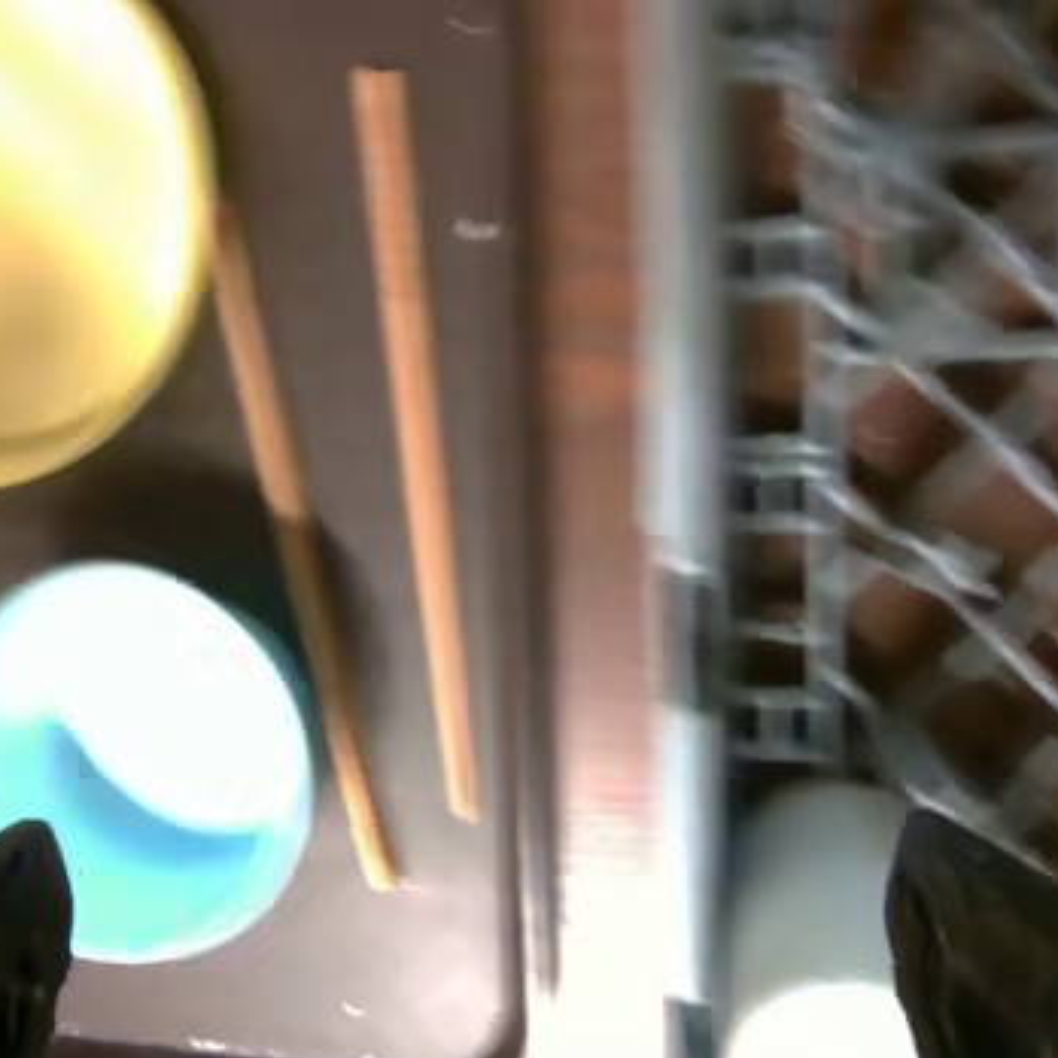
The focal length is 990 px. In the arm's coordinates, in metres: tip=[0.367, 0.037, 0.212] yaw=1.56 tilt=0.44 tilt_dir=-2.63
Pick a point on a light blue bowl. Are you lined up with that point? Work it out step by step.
Light blue bowl: pixel (174, 883)
Going straight down, the gripper lands at: (625, 623)
Gap right in the image ≈ -0.150 m
Gap up in the image ≈ -0.094 m
Image right, in the arm's axes = (cos(yaw), sin(yaw)) = (cos(1.56), sin(1.56)) = (0.011, 1.000)
Image up, in the arm's axes = (-sin(yaw), cos(yaw)) = (-1.000, 0.011)
Move = gap right · image right + gap up · image up = -0.150 · (0.011, 1.000) + (-0.094) · (-1.000, 0.011) = (0.092, -0.151) m
Target = tip + move = (0.367, 0.037) + (0.092, -0.151) = (0.459, -0.114) m
Length of the move = √(0.092² + (-0.151)²) = 0.177 m
Lined up (within 0.02 m)? 0.177 ≥ 0.02, so no
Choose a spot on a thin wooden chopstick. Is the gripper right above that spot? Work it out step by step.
Thin wooden chopstick: pixel (256, 378)
Going straight down, the gripper lands at: (625, 623)
Gap right in the image ≈ -0.122 m
Gap up in the image ≈ 0.079 m
Image right, in the arm's axes = (cos(yaw), sin(yaw)) = (cos(1.56), sin(1.56)) = (0.011, 1.000)
Image up, in the arm's axes = (-sin(yaw), cos(yaw)) = (-1.000, 0.011)
Move = gap right · image right + gap up · image up = -0.122 · (0.011, 1.000) + 0.079 · (-1.000, 0.011) = (-0.080, -0.121) m
Target = tip + move = (0.367, 0.037) + (-0.080, -0.121) = (0.287, -0.084) m
Length of the move = √((-0.080)² + (-0.121)²) = 0.145 m
Lined up (within 0.02 m)? 0.145 ≥ 0.02, so no
